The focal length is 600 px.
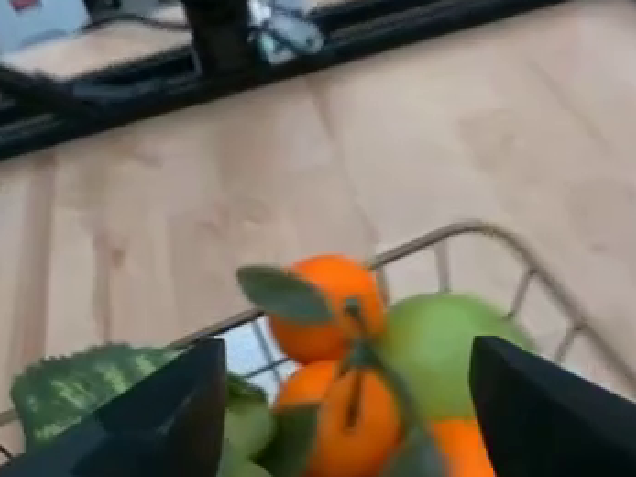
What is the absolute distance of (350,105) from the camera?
1.670 feet

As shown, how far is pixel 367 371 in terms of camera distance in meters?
0.19

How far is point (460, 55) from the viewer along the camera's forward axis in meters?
0.53

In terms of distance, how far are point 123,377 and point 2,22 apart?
2281 millimetres

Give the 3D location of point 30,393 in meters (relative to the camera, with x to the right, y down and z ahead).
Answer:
(-0.071, 0.038, 0.141)

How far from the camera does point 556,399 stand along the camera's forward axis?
0.08 metres

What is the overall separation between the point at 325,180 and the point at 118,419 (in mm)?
393

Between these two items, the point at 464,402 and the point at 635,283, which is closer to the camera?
the point at 464,402

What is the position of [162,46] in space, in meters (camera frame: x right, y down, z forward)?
(-0.158, -0.193, 0.596)

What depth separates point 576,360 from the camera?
0.34 metres

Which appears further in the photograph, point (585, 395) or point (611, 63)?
point (611, 63)

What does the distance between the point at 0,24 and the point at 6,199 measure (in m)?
1.89

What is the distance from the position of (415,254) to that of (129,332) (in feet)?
0.65

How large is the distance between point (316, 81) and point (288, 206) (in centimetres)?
14.9

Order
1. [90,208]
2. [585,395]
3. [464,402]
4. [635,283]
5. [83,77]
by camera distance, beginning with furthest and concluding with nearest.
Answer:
[83,77]
[90,208]
[635,283]
[464,402]
[585,395]

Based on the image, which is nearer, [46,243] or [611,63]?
[46,243]

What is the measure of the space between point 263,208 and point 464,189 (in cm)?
14.7

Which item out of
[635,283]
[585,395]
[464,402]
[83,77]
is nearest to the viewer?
[585,395]

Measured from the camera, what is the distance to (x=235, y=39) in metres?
0.51

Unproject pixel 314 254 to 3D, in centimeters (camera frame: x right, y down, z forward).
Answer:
(-0.3, 1.1, 41.3)

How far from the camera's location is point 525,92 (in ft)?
1.60

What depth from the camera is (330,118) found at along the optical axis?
50.2cm

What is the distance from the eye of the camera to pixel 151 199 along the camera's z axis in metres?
0.47
